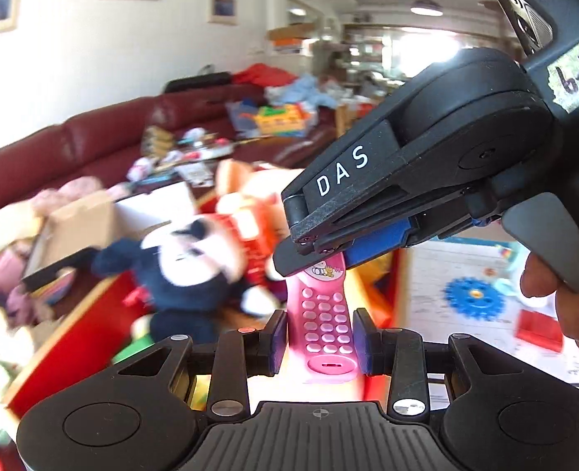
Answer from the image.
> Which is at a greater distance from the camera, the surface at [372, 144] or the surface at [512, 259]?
The surface at [512, 259].
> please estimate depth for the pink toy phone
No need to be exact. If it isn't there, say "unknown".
Its depth is about 0.14 m.
